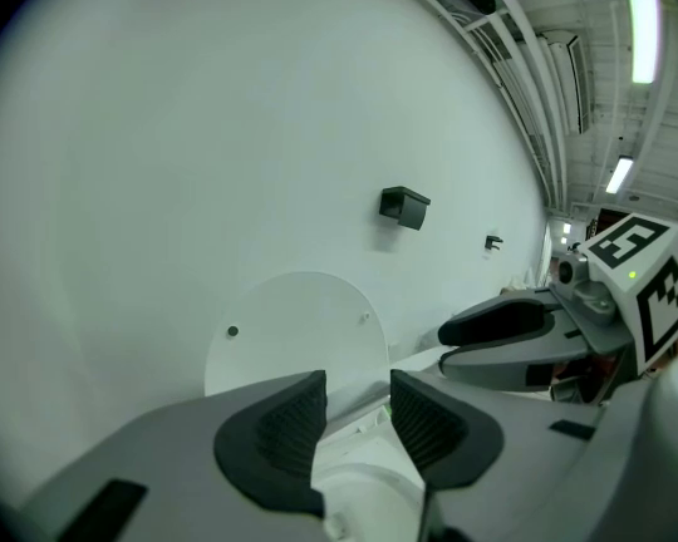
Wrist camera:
Compute the depth of the black bracket seen at (404, 205) in camera coordinates. Answer in centimetres. A rough figure will do.

62cm

For this image, determine the depth of the surface at (199, 242). Answer in centimetres. A rough figure will do.

45cm

Depth check: which is nearer the camera, the surface at (467, 127) or the seat seen at (289, 336)?

the seat seen at (289, 336)

In this picture, how far from the camera is the surface at (234, 371), in centimetres? A rough figure will do.

26cm

Distance of the surface at (226, 245) from the lens, in centimetres? A rough figure will do.

49cm

